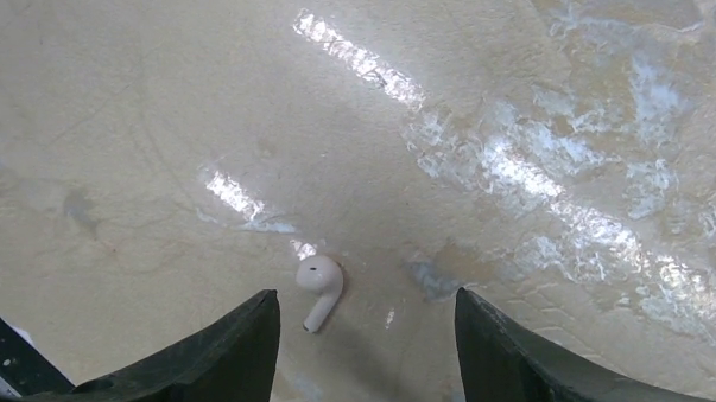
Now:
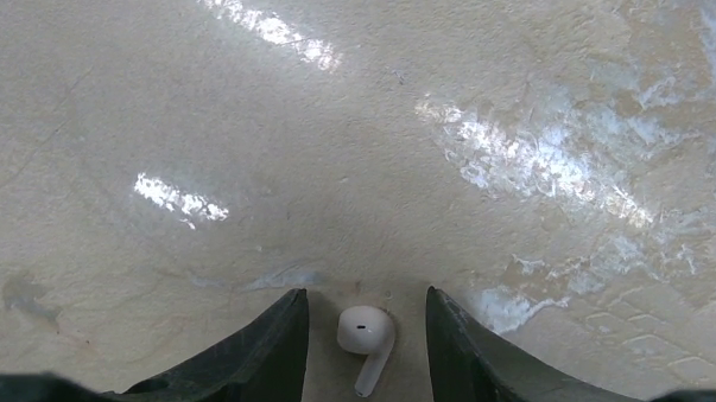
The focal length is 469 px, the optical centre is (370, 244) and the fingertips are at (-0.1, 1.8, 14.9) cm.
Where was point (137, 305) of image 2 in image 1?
[155, 228]
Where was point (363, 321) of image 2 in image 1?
[316, 265]
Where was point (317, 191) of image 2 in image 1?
[304, 160]
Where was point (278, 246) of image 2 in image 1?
[267, 198]
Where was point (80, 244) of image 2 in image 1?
[125, 174]
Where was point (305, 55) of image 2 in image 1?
[313, 54]
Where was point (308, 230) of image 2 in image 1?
[291, 190]
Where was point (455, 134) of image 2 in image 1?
[418, 131]
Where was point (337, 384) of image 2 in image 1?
[292, 320]
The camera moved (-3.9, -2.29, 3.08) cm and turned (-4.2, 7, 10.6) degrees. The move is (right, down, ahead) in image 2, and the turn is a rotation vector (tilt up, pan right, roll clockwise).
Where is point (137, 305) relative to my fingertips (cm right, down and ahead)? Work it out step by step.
In image 1: (155, 228)
Lens distortion: small
Corrected for the turn = (155, 228) rotated by (4.2, -7, -10.6) degrees = (78, 240)
Shift in y = 240 - 305 = -65 px
Pixels from centre = 240 - 244 = -4 px
Depth = (focal length * move down - pixels from centre * move ahead) / shift = (469 * (-2.29) - (-4) * 3.08) / (-65) = (-1074.01 - (-12.32)) / (-65) = -1061.69 / (-65) = 16.3 cm
Right of the camera = (x - centre x) * depth / focal length = (137 - 370) * 16.3 / 469 = -8.1 cm
Down from the camera = (y - centre y) * depth / focal length = (305 - 244) * 16.3 / 469 = 2.1 cm
From the fingertips = (right, down, depth) - fingertips = (-8.1, 2.1, 16.3) - (-0.1, 1.8, 14.9) = (-8.0, 0.3, 1.4) cm
Would closing now pinch that exact spot? no
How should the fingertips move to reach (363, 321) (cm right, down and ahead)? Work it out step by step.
In image 1: (316, 265)
Lens distortion: small
Corrected for the turn = (316, 265) rotated by (4.2, -7, -10.6) degrees = (259, 246)
Shift in x = 259 - 363 = -104 px
Pixels from centre = 259 - 370 = -111 px
Depth = (focal length * move right - pixels from centre * move ahead) / shift = (469 * (-3.9) - (-111) * 3.08) / (-104) = (-1829.1 - (-341.88)) / (-104) = -1487.22 / (-104) = 14.3 cm
Right of the camera = (x - centre x) * depth / focal length = (363 - 370) * 14.3 / 469 = -0.2 cm
Down from the camera = (y - centre y) * depth / focal length = (321 - 244) * 14.3 / 469 = 2.3 cm
From the fingertips = (right, down, depth) - fingertips = (-0.2, 2.3, 14.3) - (-0.1, 1.8, 14.9) = (-0.1, 0.5, -0.6) cm
Would closing now pinch that exact spot? yes
